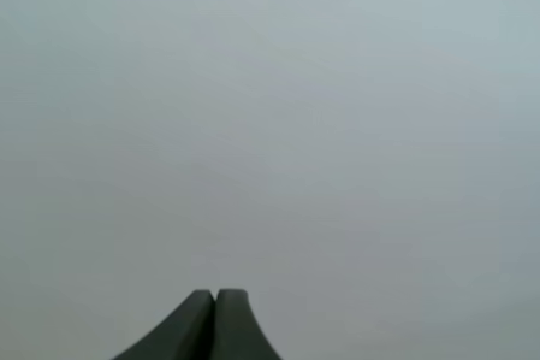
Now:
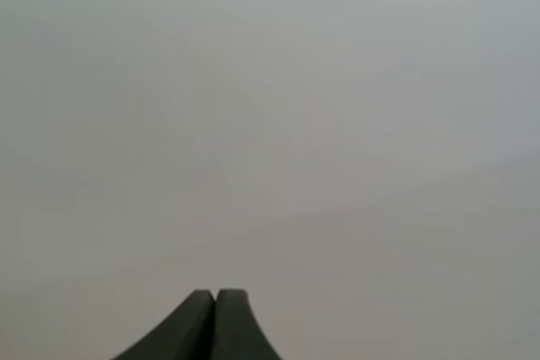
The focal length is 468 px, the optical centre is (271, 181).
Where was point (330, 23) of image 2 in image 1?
[320, 202]
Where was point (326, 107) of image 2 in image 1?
[320, 270]
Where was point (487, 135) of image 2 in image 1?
[464, 291]
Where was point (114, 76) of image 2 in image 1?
[140, 247]
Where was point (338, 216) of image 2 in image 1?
out of view
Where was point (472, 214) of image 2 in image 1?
out of view
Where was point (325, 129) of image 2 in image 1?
[320, 288]
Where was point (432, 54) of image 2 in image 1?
[409, 226]
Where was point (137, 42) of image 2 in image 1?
[160, 220]
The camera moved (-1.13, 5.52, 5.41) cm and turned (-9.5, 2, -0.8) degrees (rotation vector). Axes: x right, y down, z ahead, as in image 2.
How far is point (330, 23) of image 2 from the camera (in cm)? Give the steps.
Match in image 1: (320, 202)
Lens distortion: small
With the camera's turn undone = (320, 202) rotated by (9.5, -2, 0.8) degrees = (304, 125)
Parallax in y = 125 - 23 = 102 px
Pixels from centre = 125 - 181 = -56 px
Depth = (focal length × move down - pixels from centre × move ahead) / parallax = (468 × 5.52 - (-56) × 5.41) / 102 = (2583.36 - (-302.96)) / 102 = 2886.32 / 102 = 28.3 cm
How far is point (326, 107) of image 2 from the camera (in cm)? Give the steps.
Match in image 1: (320, 270)
Lens distortion: small
With the camera's turn undone = (320, 270) rotated by (9.5, -2, 0.8) degrees = (302, 192)
Parallax in y = 192 - 107 = 85 px
Pixels from centre = 192 - 181 = 11 px
Depth = (focal length × move down - pixels from centre × move ahead) / parallax = (468 × 5.52 - 11 × 5.41) / 85 = (2583.36 - 59.51) / 85 = 2523.85 / 85 = 29.7 cm
